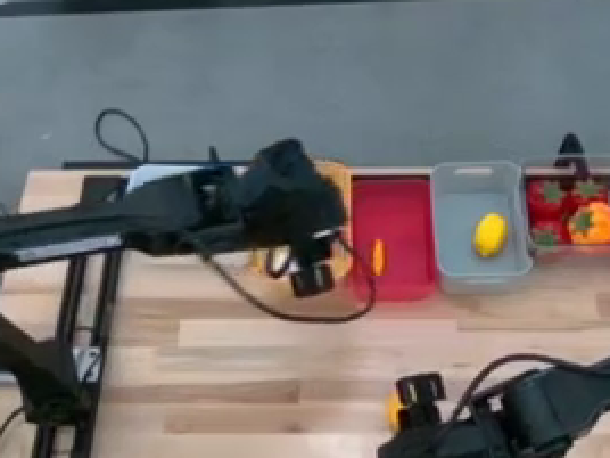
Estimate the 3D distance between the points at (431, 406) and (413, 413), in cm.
2.2
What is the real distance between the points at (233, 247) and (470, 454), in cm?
32.1
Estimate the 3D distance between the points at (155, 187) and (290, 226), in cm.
15.5
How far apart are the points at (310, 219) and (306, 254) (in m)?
0.067
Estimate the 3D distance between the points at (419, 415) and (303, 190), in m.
0.276
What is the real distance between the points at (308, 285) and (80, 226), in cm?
26.3
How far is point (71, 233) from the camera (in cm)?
67.8
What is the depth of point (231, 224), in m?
0.713
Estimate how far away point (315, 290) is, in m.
0.841
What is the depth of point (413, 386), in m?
0.789
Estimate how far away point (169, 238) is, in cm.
70.5
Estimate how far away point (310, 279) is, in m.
0.843
